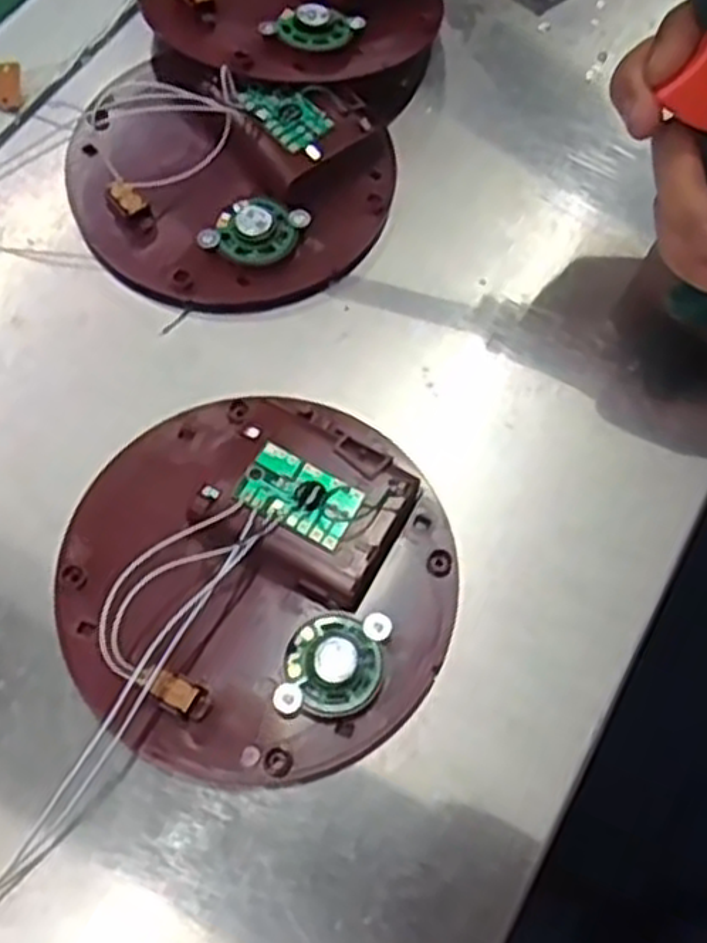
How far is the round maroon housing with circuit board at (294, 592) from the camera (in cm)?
29.3
